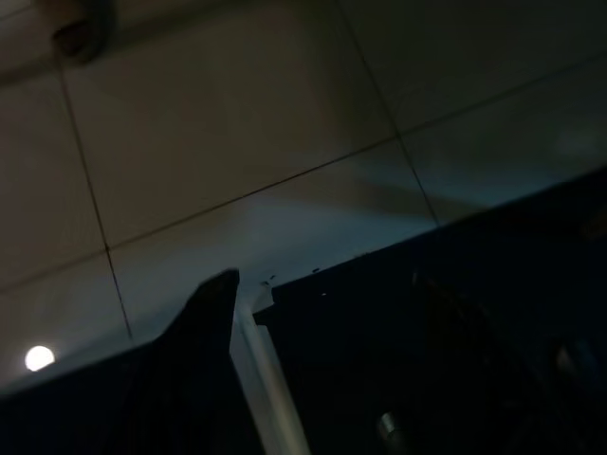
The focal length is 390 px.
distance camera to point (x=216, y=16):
82.6 cm
